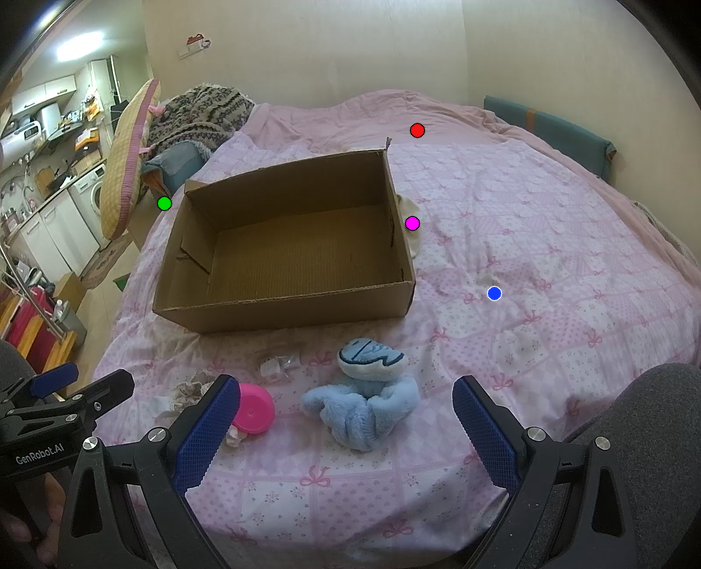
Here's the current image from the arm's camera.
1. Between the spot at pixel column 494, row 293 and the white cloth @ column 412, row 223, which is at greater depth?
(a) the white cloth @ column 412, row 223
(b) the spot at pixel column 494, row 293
a
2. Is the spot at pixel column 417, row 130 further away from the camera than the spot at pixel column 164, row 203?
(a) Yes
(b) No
a
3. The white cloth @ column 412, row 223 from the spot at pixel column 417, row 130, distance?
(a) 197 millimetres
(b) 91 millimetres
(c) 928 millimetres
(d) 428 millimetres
c
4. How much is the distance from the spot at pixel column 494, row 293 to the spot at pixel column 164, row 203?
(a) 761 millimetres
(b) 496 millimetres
a
